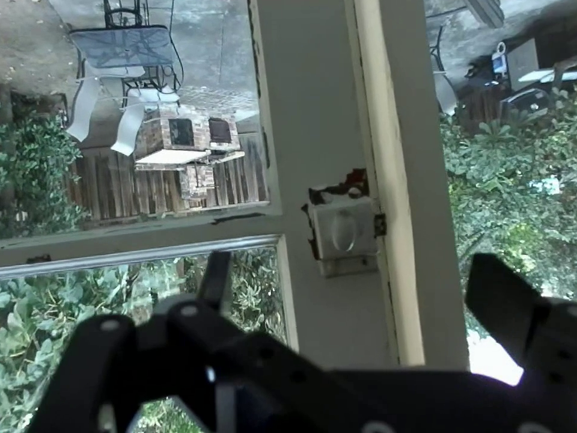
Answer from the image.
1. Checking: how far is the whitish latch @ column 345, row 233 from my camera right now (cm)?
20.9
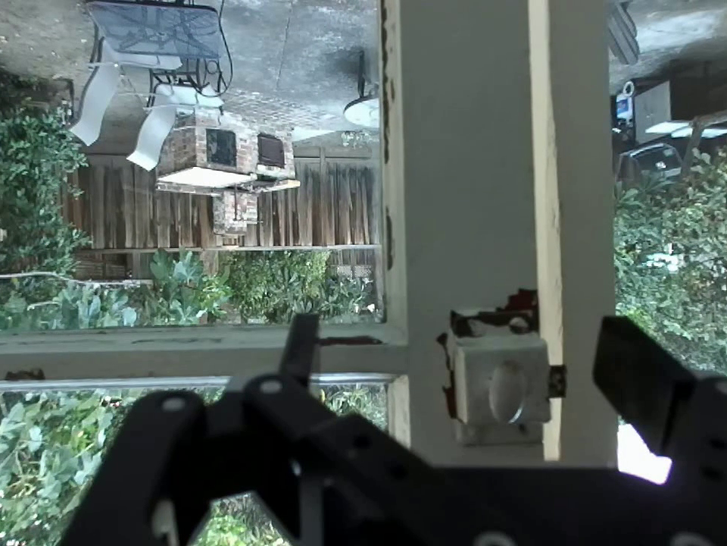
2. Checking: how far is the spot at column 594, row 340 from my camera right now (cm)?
30.1
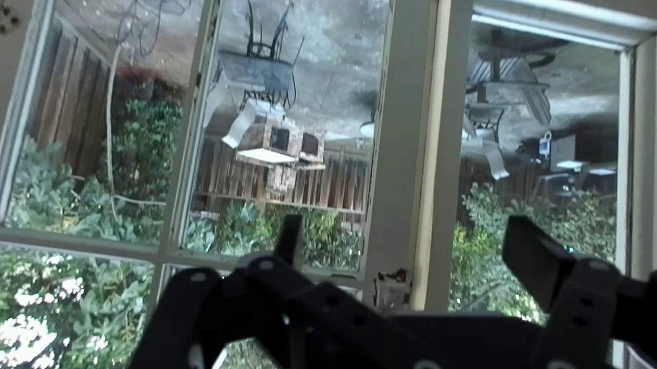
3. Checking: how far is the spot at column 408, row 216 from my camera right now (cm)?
43.6
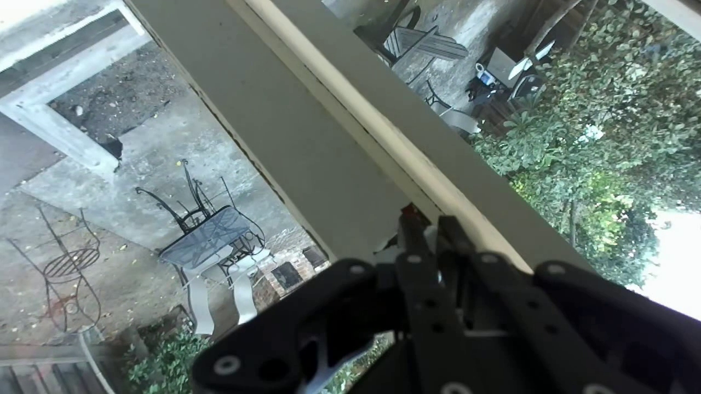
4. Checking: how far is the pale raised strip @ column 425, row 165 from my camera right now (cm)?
31.3
